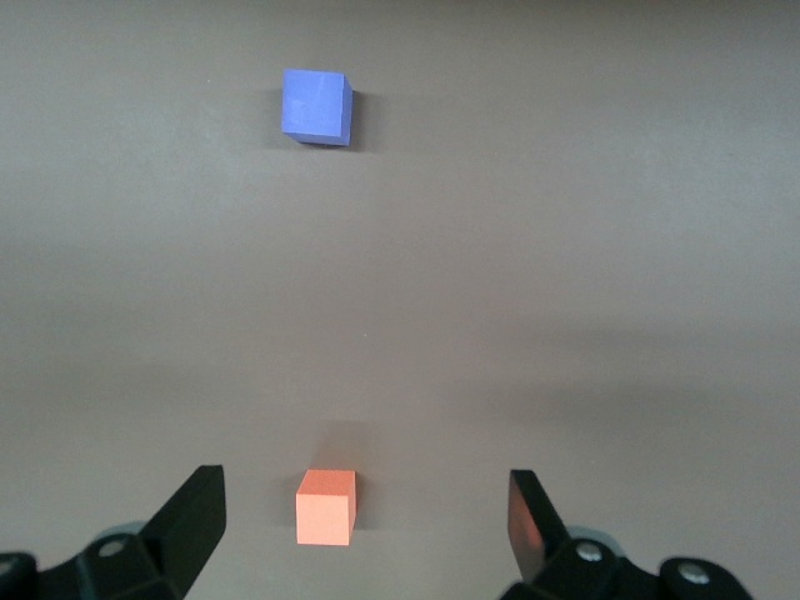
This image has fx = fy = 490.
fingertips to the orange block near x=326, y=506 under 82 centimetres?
Yes.
